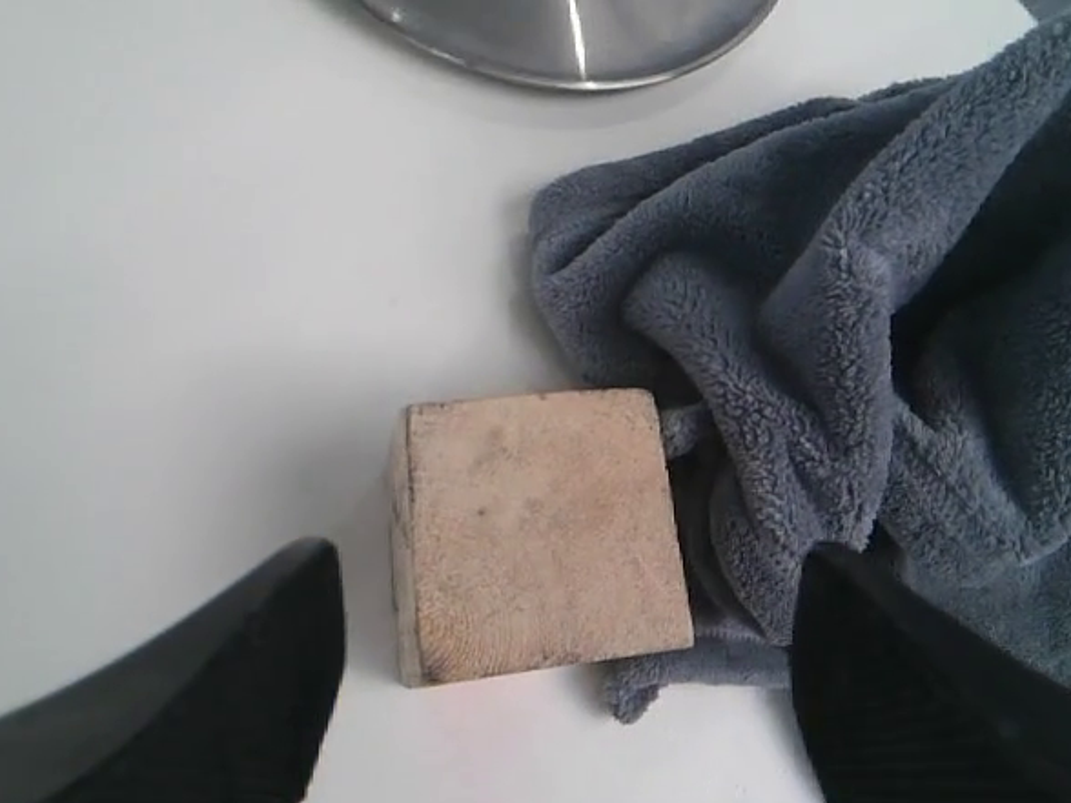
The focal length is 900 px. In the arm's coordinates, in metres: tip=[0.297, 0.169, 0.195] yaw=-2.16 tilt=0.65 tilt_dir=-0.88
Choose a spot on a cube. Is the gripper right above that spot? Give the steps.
Cube: at (541, 528)
Spot straight below the gripper: (452, 646)
Offset right in the image ≈ 0.024 m
Offset up in the image ≈ 0.032 m
Image right, in the arm's axes = (cos(yaw), sin(yaw)) = (cos(-2.16), sin(-2.16)) = (-0.556, -0.831)
Image up, in the arm's axes = (-sin(yaw), cos(yaw)) = (0.831, -0.556)
Move = offset right × image right + offset up × image up = 0.024 × (-0.556, -0.831) + 0.032 × (0.831, -0.556) = (0.013, -0.038) m
Target = tip + move = (0.297, 0.169) + (0.013, -0.038) = (0.310, 0.131) m
Distance to move = √(0.013² + (-0.038)²) = 0.040 m
Lined up (within 0.02 m)? 0.040 ≥ 0.02, so no
